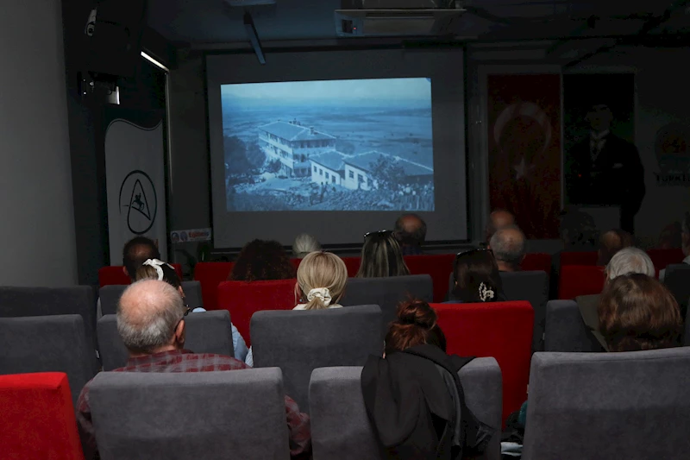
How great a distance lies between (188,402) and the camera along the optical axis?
1.86m

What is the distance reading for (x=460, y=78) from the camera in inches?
370

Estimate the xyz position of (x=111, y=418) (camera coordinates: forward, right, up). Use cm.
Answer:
(189, -62, -50)

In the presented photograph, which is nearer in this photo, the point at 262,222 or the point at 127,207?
the point at 127,207

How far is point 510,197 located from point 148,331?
7993 mm

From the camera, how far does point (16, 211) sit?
488 cm

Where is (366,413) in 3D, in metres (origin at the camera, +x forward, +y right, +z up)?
(1.94, 0.06, -0.50)

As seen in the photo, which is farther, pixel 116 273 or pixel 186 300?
pixel 116 273

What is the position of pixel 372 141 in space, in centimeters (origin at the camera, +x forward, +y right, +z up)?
(954, 37, 119)

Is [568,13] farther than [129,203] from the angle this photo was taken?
Yes

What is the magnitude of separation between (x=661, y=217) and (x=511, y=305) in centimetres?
756

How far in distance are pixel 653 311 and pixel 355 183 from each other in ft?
23.9

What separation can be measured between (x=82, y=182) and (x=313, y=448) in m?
4.50

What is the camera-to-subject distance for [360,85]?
9.45m

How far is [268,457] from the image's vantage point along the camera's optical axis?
1945 mm

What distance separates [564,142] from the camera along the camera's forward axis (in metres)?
9.63

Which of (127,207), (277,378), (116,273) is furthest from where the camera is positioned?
(127,207)

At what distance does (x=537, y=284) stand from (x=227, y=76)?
646 cm

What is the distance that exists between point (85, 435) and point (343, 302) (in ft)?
6.67

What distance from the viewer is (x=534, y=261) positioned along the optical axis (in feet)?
17.1

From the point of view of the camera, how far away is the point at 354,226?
9570 millimetres

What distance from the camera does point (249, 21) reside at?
23.2 feet

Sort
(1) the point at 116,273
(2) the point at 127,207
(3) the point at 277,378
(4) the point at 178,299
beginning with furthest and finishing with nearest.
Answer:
1. (2) the point at 127,207
2. (1) the point at 116,273
3. (4) the point at 178,299
4. (3) the point at 277,378
